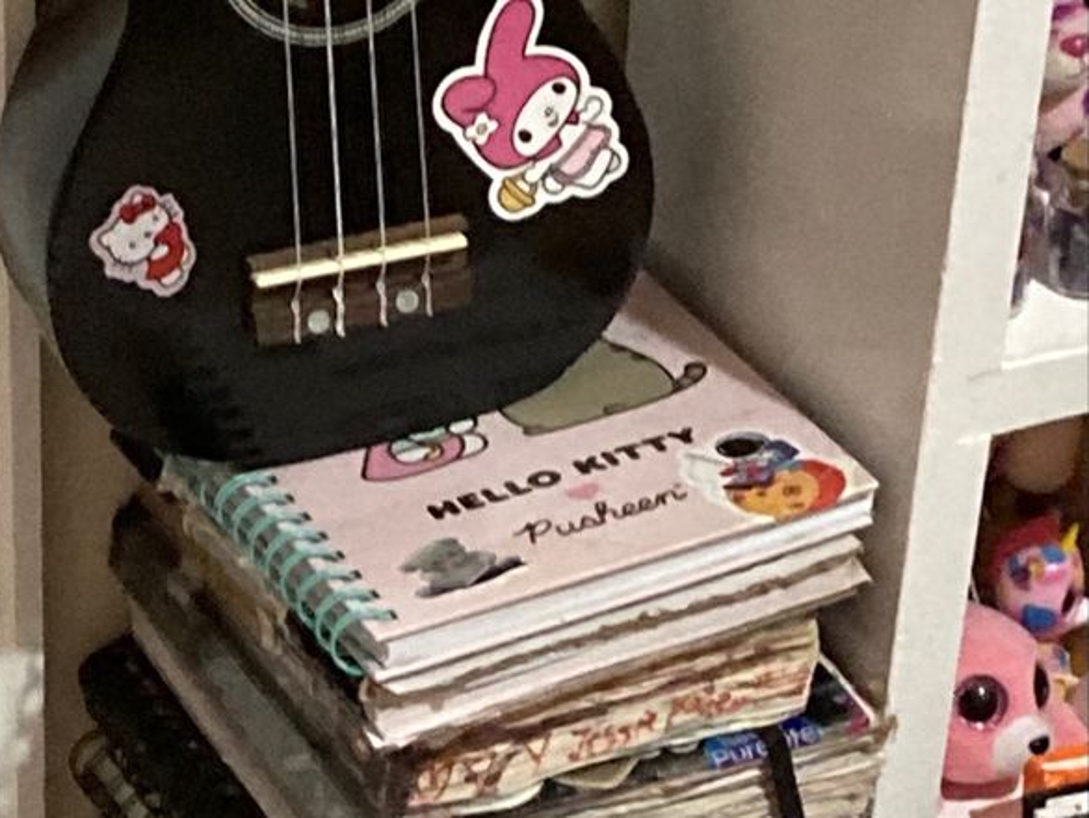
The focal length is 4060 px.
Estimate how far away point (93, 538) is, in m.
1.34
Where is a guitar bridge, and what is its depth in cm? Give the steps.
Location: (359, 283)
Edge pixels: (249, 307), (469, 257)
Size in pixels = sqrt((469 - 249)^2 + (307 - 257)^2) = 226 px
Actual size: about 6.5 cm
Depth = focal length * actual size / size in pixels = 4060 * 6.5 / 226 = 116.8 cm
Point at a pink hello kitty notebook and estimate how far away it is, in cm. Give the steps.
Location: (545, 499)
Edge pixels: (249, 560), (829, 437)
Size in pixels = sqrt((829 - 249)^2 + (560 - 437)^2) = 593 px
Actual size: about 16.8 cm
Depth = focal length * actual size / size in pixels = 4060 * 16.8 / 593 = 115.0 cm
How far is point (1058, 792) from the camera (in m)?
1.21
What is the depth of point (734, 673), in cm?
116.0
